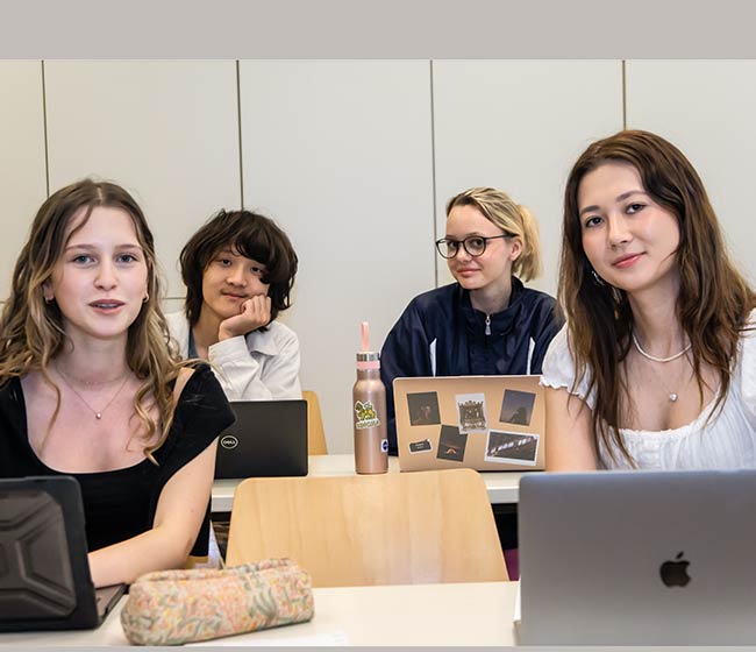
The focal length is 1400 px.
checking depth order, the spot at pixel (x=497, y=157) or the dell laptop at (x=264, y=440) nearer the camera?
the dell laptop at (x=264, y=440)

Where along the depth axis is the metal water bottle at (x=369, y=411), counting from the camera in cm? Roughly is fine.
approximately 262 cm

Depth estimate for the floral patterned pencil case at (x=216, y=601), please. Answer in cm. Roughly is fine.
approximately 175 cm

Give me the depth of the macbook laptop at (x=470, y=423). Answer in cm. Roughly is fine.
approximately 265 cm

